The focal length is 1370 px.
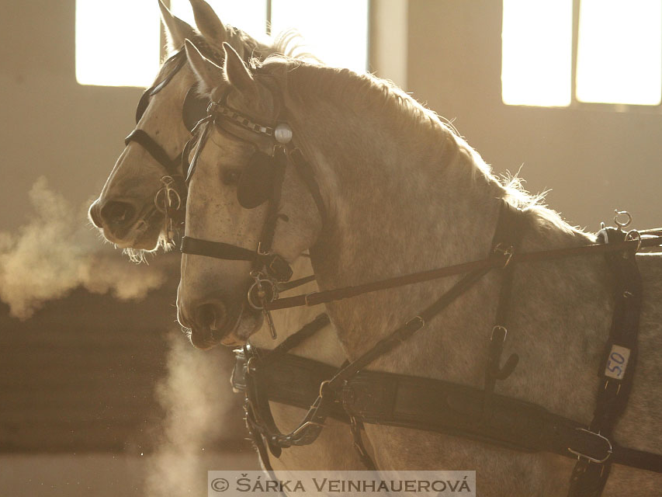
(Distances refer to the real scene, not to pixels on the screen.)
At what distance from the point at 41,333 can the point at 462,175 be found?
6847mm

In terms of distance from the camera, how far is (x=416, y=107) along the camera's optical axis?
341cm

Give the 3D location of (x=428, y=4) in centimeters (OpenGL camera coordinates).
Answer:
(80, 202, -1135)

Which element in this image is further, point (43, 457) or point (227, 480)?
point (43, 457)

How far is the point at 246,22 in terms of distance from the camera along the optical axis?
11225 millimetres

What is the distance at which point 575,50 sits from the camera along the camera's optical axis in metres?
13.0

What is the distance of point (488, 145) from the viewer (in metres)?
12.0

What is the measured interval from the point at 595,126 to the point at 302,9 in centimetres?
302

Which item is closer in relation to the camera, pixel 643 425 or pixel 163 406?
pixel 643 425

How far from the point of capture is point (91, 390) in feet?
31.9

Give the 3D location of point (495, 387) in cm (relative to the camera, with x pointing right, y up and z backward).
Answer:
(38, -32, -312)

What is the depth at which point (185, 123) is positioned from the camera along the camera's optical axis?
4410 millimetres

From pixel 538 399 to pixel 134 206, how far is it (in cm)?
211

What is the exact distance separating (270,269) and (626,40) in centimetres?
1074

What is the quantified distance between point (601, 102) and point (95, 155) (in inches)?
203

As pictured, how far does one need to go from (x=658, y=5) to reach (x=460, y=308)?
10.7 meters

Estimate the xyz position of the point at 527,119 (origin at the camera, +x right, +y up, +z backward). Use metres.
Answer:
(1.74, 1.14, -12.16)

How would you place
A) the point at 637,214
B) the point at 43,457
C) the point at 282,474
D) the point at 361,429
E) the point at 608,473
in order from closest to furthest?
1. the point at 608,473
2. the point at 361,429
3. the point at 282,474
4. the point at 43,457
5. the point at 637,214

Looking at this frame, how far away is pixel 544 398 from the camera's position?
314 centimetres

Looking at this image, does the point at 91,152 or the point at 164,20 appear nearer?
the point at 164,20

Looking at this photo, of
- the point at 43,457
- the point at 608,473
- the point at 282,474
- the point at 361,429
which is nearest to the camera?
the point at 608,473

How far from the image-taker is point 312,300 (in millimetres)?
3237

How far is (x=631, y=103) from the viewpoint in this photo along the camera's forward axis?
13.1 m
